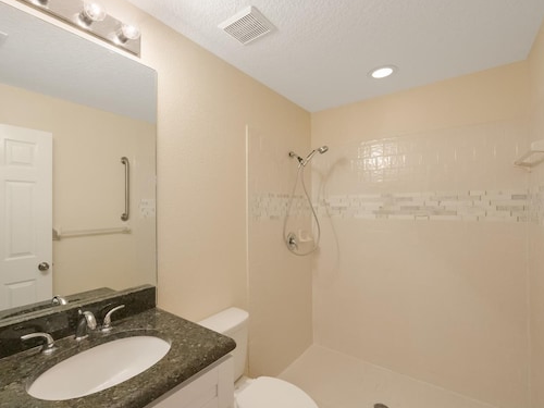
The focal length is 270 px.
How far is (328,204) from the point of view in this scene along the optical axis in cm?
253

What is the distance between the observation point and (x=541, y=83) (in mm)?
1540

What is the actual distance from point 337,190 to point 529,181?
47.2 inches

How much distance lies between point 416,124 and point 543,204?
93 centimetres

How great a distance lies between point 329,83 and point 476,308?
1862 mm

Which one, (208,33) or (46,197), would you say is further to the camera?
(208,33)

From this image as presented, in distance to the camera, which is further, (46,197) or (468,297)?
(468,297)

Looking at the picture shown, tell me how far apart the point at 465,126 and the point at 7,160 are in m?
2.52

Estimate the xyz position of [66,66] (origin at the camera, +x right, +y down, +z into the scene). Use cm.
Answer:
(-83, -55, 103)

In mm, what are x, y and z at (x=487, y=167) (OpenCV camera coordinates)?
(1416, -245, 1923)

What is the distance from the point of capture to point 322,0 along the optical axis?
127 centimetres

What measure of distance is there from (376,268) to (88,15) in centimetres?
238

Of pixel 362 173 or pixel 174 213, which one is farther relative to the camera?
pixel 362 173

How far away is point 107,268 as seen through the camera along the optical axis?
3.76 feet

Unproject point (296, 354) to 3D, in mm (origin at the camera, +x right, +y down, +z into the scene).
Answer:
(194, 1285, 2352)

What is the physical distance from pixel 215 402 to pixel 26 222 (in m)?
0.93

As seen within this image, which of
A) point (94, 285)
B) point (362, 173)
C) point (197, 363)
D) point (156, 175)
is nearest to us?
point (197, 363)

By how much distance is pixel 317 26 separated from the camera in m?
1.43

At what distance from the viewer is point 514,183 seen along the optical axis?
1.85 metres

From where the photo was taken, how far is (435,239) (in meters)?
2.08

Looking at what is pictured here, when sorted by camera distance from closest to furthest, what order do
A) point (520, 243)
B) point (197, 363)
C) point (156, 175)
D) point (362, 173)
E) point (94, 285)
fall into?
point (197, 363) < point (94, 285) < point (156, 175) < point (520, 243) < point (362, 173)

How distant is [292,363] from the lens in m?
2.29

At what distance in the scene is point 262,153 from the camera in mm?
1988
